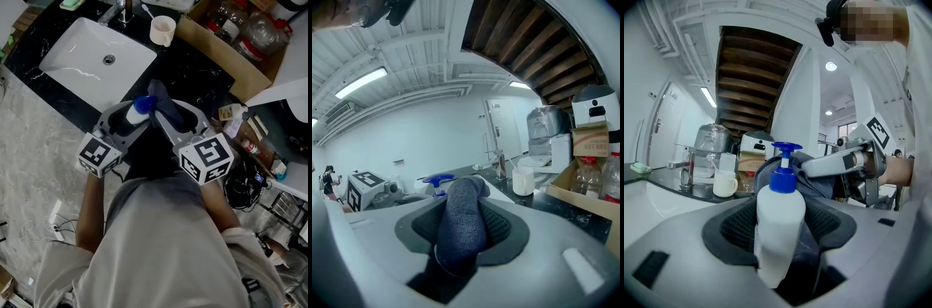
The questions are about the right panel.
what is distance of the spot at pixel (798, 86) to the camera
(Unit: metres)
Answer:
1.153 metres
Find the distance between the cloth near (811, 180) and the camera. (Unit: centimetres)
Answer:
12.0 centimetres
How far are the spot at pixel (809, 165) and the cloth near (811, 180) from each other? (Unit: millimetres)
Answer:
21 millimetres
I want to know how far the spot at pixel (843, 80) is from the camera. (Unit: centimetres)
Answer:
275.9 centimetres
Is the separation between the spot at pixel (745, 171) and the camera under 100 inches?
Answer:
yes
